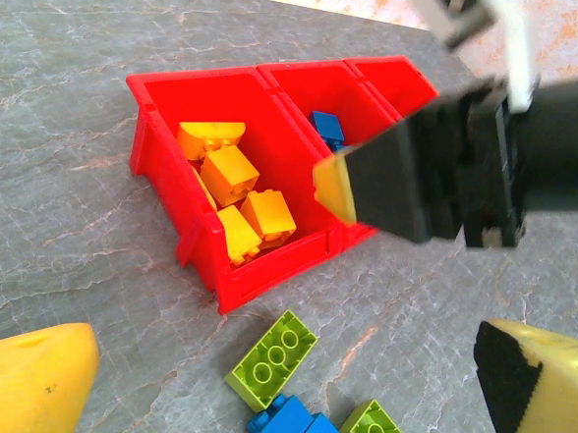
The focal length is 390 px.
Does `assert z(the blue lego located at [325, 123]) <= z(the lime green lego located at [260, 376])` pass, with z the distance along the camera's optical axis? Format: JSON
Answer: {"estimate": "no"}
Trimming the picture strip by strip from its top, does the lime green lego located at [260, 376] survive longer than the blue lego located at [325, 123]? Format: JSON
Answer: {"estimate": "yes"}
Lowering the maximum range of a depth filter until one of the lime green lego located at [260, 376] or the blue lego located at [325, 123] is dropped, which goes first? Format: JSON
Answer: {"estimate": "the blue lego"}
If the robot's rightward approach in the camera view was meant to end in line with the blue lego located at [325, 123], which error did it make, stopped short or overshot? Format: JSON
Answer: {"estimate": "stopped short"}
